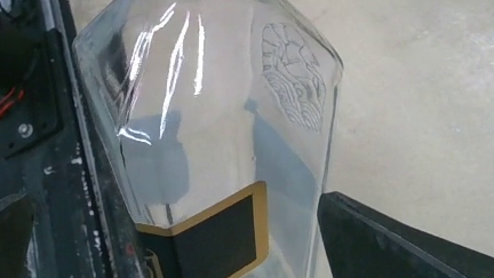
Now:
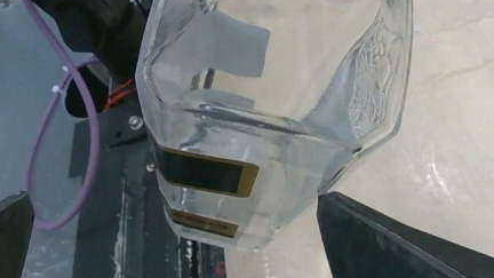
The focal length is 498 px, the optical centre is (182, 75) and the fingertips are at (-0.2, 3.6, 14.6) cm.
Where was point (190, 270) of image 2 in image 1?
[101, 258]
